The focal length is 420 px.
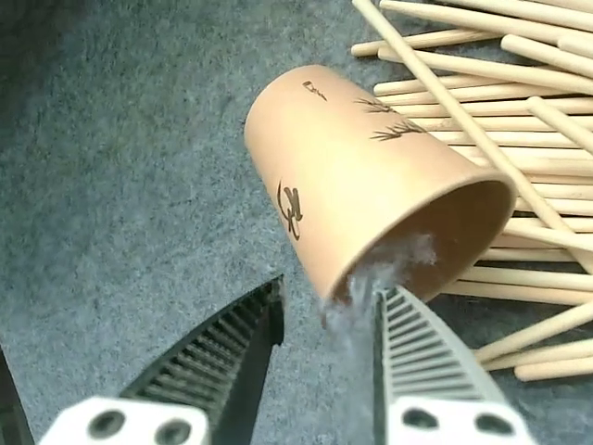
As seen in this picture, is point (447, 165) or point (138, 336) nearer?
point (447, 165)

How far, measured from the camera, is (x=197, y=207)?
25.4cm

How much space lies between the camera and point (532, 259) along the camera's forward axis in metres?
0.167

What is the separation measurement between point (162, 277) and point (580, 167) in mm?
233

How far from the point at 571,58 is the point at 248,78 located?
14.8 centimetres

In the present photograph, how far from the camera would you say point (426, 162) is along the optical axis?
0.386 ft

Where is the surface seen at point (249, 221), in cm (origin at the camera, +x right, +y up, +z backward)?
(-2.6, 0.1, -23.7)

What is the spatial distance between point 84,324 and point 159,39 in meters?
0.214

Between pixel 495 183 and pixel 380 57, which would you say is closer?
pixel 495 183

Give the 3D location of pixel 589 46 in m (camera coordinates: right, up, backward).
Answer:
(0.102, 0.061, -0.144)

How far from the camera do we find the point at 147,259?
0.916 feet

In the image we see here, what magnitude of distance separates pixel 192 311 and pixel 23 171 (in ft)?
0.643

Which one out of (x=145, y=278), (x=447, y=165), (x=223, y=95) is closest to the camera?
(x=447, y=165)

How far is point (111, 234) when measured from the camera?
11.57 inches

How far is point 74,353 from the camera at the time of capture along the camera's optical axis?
328 mm

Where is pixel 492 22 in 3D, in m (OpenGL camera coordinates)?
(0.076, 0.077, -0.162)

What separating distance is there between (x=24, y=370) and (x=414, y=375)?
0.398 meters

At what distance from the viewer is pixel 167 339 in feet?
0.910

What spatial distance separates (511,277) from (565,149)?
0.052 metres

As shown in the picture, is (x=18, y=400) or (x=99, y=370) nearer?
(x=99, y=370)

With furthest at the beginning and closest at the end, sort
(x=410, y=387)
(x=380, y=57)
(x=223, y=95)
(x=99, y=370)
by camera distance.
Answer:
(x=99, y=370) > (x=223, y=95) > (x=380, y=57) > (x=410, y=387)

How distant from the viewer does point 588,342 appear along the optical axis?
0.152 metres

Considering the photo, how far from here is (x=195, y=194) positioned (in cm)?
25.3
